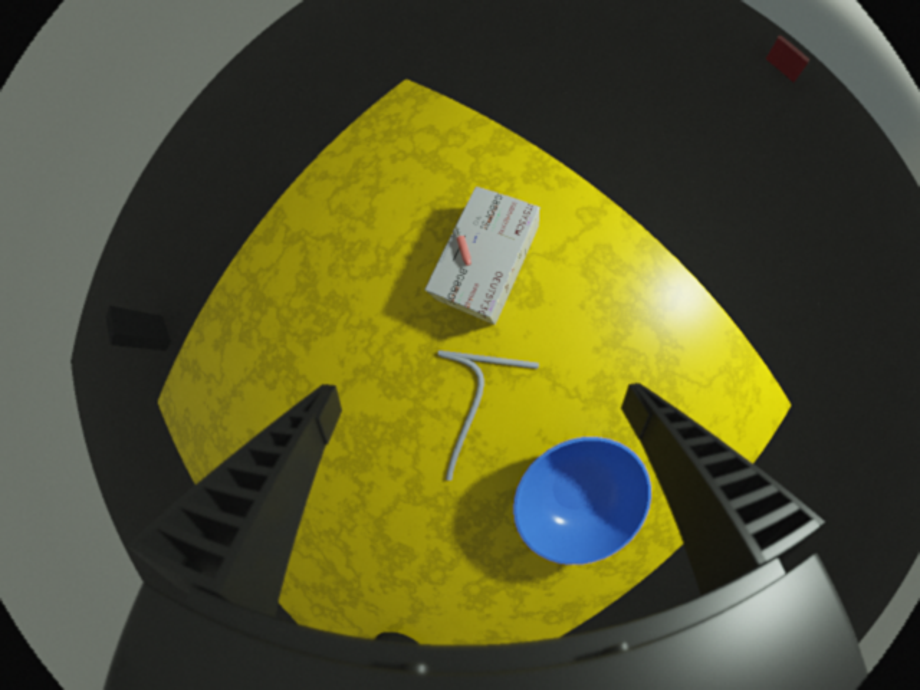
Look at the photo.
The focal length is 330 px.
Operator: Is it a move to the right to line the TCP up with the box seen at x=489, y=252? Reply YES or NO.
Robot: YES.
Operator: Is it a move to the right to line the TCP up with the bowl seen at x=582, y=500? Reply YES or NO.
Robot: YES.
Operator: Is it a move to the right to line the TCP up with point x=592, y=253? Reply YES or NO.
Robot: YES.
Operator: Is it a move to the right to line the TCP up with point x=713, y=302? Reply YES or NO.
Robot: YES.
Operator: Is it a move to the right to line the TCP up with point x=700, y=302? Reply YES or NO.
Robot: YES.
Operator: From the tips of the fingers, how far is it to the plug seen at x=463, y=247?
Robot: About 0.249 m.
